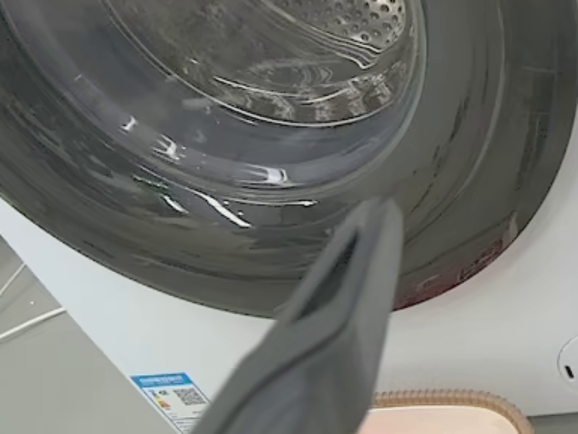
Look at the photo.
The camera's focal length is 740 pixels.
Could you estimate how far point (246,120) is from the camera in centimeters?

It's roughly 62.7 centimetres from the lens.

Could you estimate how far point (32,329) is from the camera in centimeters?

It's roughly 137.1 centimetres from the lens.

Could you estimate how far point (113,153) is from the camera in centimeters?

It's roughly 63.5 centimetres from the lens.

